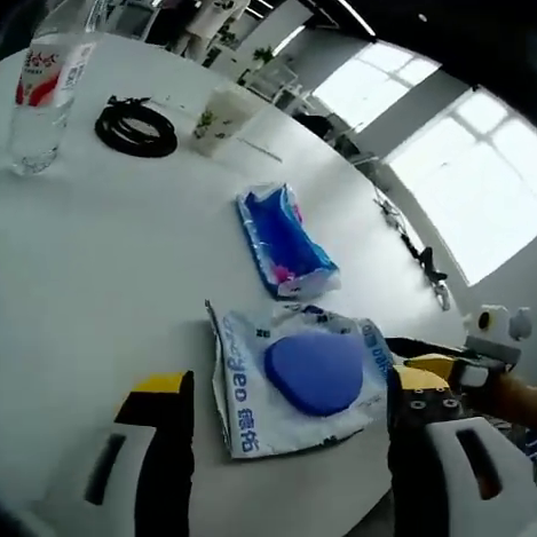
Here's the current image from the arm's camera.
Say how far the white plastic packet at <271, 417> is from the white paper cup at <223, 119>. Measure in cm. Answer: Just about 31.4 cm.
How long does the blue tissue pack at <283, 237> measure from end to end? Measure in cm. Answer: About 14.6 cm, I think.
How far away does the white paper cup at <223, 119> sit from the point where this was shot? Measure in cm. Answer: Depth: 25.2 cm.
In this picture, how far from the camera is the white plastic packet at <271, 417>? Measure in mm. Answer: It's 145 mm away.
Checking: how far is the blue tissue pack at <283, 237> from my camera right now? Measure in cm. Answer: 26.6 cm from the camera.
